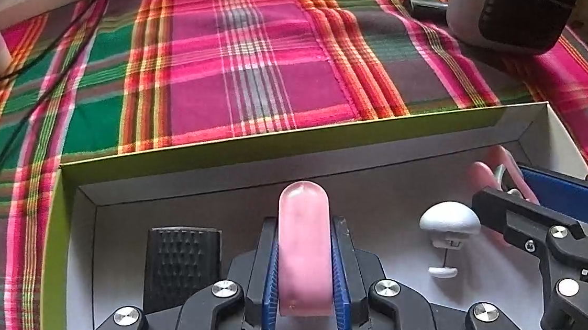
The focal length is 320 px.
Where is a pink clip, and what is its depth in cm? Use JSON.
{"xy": [304, 259], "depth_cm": 9.9}
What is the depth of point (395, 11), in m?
0.241
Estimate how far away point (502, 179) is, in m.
0.131
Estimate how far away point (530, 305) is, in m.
0.110
